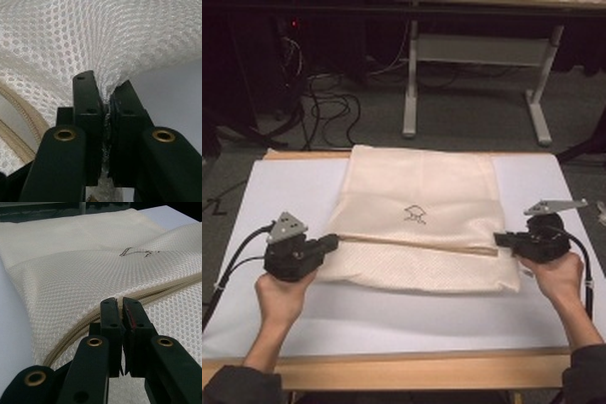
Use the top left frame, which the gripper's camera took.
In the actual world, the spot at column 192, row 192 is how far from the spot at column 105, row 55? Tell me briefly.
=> Around 6.5 cm, point to point.
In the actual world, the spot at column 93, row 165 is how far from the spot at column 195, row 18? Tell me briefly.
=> Around 7.8 cm, point to point.
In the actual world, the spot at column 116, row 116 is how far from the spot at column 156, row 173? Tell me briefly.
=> Around 2.4 cm, point to point.
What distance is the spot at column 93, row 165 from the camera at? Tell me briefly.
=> Close to 8.2 cm.
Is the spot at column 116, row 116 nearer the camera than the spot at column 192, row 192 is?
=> no
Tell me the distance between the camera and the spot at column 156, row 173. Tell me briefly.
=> Around 6.3 cm.
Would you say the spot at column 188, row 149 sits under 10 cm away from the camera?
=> yes
